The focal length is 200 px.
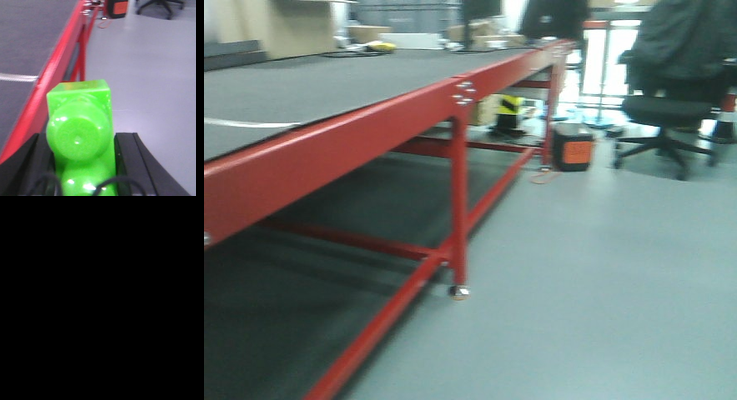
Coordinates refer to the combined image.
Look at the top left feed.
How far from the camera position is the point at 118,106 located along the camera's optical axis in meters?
1.617

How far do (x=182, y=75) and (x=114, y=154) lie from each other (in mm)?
1951

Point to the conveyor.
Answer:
[1,45]

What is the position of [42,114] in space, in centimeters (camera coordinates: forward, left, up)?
(46.3, 12.9, -3.8)

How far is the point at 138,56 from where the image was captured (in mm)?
2058

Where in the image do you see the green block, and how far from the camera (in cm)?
[79, 118], 8.9 cm

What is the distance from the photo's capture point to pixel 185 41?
228.2 cm

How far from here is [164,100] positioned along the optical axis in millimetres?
1683

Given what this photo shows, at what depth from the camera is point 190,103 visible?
1.675 meters

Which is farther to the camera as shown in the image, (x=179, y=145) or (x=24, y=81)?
(x=179, y=145)

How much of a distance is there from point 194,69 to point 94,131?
2087mm

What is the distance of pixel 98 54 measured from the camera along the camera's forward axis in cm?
206.4

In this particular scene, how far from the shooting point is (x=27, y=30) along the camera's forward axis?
828 mm

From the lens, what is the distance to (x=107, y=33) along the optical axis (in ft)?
7.679

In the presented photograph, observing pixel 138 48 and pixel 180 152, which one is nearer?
pixel 180 152

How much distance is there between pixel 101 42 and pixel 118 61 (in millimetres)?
357

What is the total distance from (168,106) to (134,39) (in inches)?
37.95

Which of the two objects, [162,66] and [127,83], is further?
[162,66]

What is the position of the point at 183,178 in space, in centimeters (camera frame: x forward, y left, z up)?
(128.2, -50.2, -47.8)
